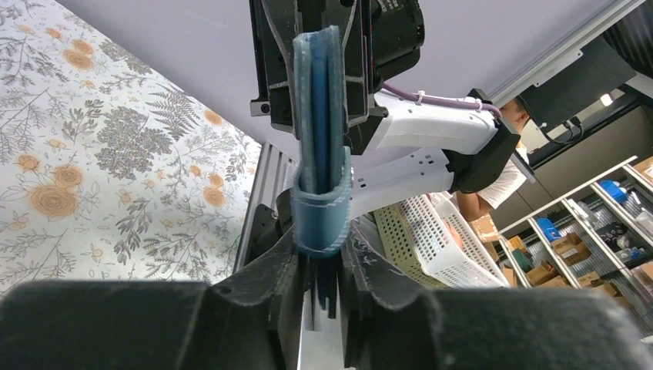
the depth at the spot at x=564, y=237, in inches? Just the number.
135.8
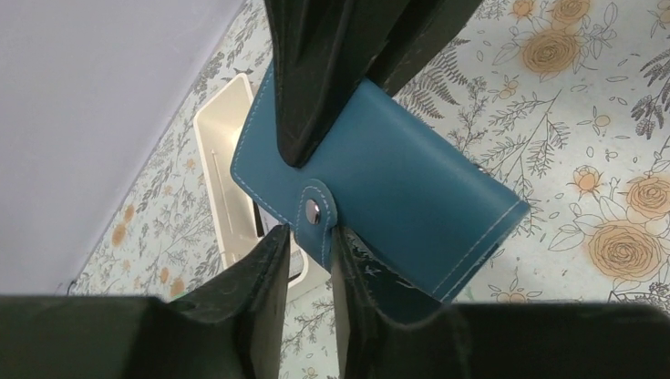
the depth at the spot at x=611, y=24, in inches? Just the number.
12.5
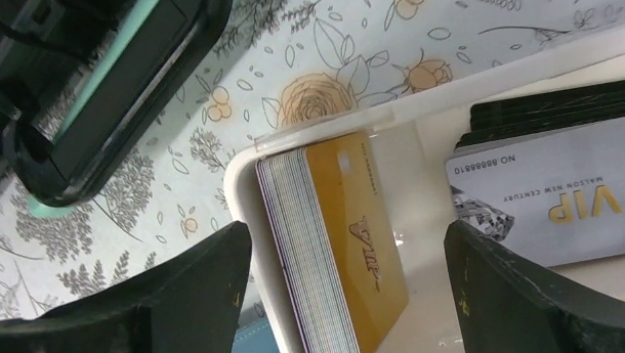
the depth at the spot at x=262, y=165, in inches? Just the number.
6.5
